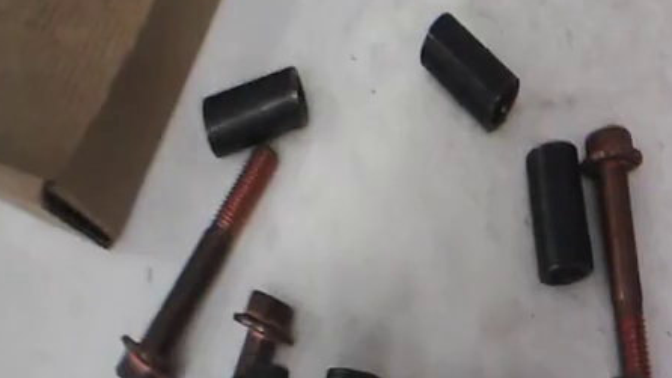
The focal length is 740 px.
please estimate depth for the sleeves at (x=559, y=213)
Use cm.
The camera is 20.0 cm from the sleeves at (x=559, y=213).
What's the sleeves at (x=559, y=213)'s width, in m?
I'd estimate 0.015 m.
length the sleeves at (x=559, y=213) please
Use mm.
40 mm.
